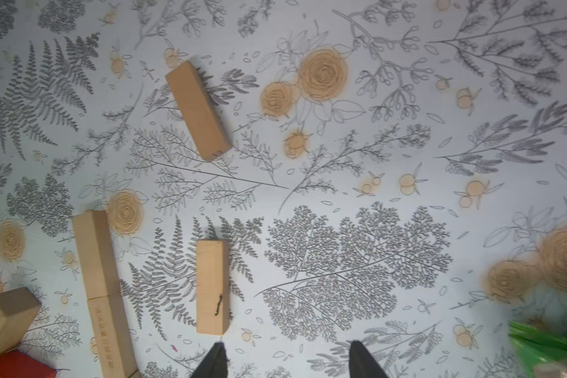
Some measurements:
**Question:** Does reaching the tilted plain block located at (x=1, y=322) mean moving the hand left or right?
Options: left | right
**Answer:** left

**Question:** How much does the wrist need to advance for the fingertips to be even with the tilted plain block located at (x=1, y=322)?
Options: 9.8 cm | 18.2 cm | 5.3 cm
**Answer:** 9.8 cm

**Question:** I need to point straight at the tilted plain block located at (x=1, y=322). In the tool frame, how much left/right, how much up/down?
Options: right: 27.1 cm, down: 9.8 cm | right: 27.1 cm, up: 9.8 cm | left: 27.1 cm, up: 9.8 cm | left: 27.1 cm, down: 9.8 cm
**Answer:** left: 27.1 cm, down: 9.8 cm

